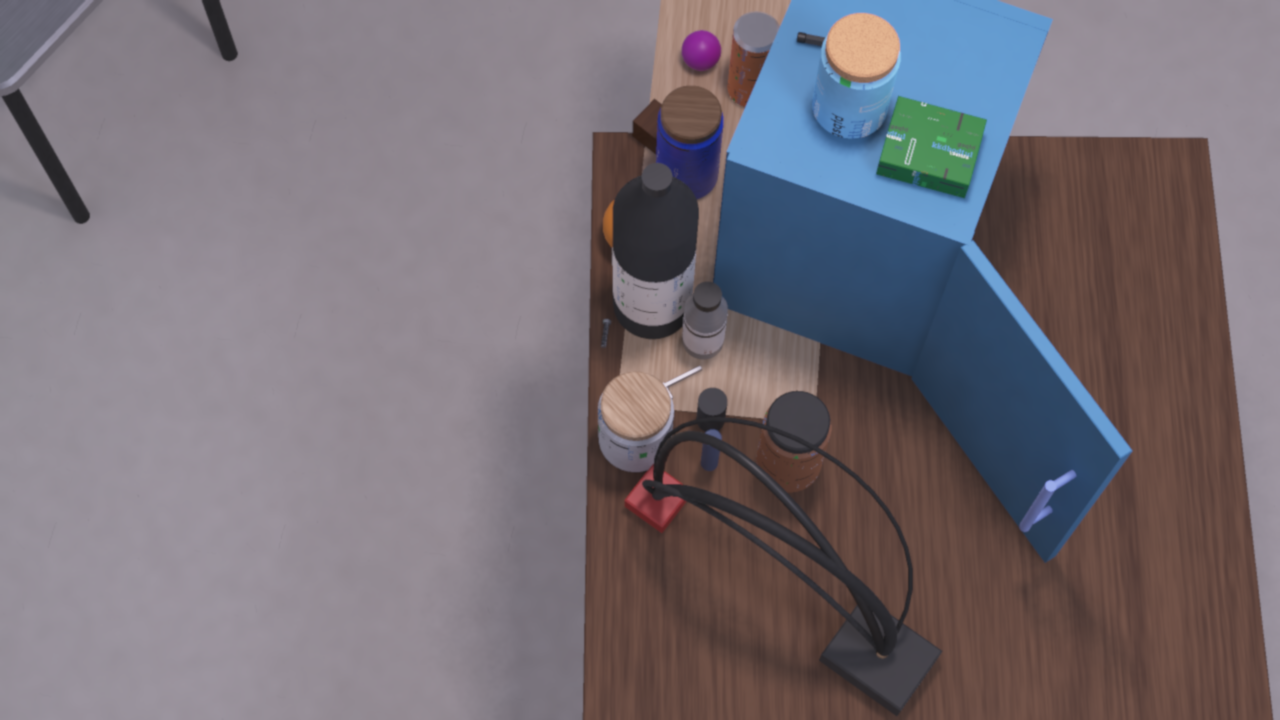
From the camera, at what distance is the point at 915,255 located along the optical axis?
192.9cm

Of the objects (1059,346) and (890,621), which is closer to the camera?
(890,621)

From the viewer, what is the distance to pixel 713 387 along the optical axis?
2126 millimetres

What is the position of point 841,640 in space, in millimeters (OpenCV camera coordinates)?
(208, 290, 2050)

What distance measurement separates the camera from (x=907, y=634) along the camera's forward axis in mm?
2053

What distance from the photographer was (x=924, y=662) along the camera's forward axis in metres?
2.043

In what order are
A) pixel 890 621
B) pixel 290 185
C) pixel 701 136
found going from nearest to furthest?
1. pixel 890 621
2. pixel 701 136
3. pixel 290 185

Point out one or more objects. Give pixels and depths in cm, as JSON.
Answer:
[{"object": "bottle", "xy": [704, 321], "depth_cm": 210.8}, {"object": "box", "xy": [931, 147], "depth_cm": 187.5}]

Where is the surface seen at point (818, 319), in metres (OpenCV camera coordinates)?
(0.194, -0.044, 2.152)

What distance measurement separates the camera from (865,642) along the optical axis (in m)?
2.050

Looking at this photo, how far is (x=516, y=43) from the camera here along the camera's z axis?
134.30 inches

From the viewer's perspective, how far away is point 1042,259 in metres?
2.249

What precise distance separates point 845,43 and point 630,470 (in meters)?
0.560

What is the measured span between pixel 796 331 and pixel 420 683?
42.37 inches

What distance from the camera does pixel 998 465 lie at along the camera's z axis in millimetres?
2084

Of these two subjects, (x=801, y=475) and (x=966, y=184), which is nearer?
(x=966, y=184)

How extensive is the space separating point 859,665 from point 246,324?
4.930 feet

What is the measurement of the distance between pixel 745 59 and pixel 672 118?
134mm
